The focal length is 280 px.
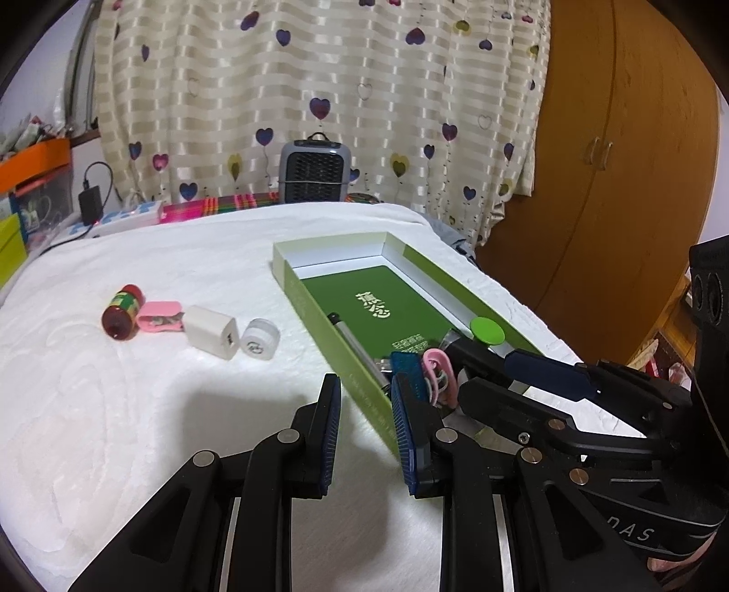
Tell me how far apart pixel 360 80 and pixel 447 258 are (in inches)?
22.57

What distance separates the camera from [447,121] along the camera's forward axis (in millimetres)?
755

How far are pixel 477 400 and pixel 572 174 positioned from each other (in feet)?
3.094

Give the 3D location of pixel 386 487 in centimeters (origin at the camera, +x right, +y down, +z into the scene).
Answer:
(1.3, 10.4, 13.9)

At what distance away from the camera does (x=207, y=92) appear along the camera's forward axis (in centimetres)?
42.8

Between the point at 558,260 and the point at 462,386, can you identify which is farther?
the point at 558,260

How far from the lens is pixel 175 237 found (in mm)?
309

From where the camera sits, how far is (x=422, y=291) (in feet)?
0.996

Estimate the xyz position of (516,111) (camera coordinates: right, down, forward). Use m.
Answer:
(0.503, -0.652, 0.650)

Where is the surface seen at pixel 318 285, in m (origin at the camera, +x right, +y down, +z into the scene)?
(-0.045, -0.024, 0.277)

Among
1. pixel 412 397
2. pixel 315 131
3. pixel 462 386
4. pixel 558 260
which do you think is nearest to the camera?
pixel 412 397

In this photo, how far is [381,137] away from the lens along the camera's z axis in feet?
2.305

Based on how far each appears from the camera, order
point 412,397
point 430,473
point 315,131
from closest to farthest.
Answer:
point 430,473 < point 412,397 < point 315,131

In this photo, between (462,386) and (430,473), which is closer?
(430,473)

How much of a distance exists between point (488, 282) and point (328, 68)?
652mm

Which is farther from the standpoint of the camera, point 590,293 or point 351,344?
point 590,293

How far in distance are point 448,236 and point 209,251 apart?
0.535 metres

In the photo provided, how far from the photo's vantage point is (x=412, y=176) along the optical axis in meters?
0.778

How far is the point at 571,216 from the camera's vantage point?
689 mm

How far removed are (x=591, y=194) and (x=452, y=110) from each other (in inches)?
20.73

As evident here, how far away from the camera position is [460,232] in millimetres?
959

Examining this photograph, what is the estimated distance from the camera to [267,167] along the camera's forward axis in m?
0.599

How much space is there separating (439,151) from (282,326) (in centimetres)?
86.0
